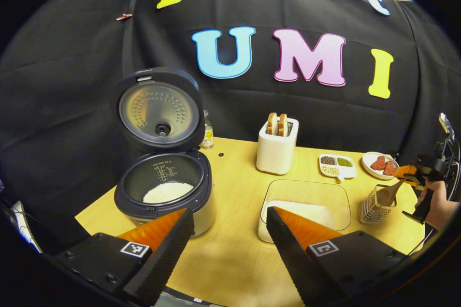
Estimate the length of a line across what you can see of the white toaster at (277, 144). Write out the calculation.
True span ≈ 12.6 cm
Edge pixels: (257, 141), (295, 148)
Apparent span = √((295 − 257)² + (148 − 141)²) = 39 px
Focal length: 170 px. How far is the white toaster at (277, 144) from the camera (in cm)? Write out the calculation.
Depth = focal length × true span ÷ apparent span = 170 × 12.6 ÷ 39 = 54.9 cm
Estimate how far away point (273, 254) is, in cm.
26.8
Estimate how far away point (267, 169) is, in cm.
56.4
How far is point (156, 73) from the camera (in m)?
0.28
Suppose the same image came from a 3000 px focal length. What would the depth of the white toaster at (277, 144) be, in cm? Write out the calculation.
Depth = focal length × true span ÷ apparent span = 3000 × 12.6 ÷ 39 = 969.2 cm
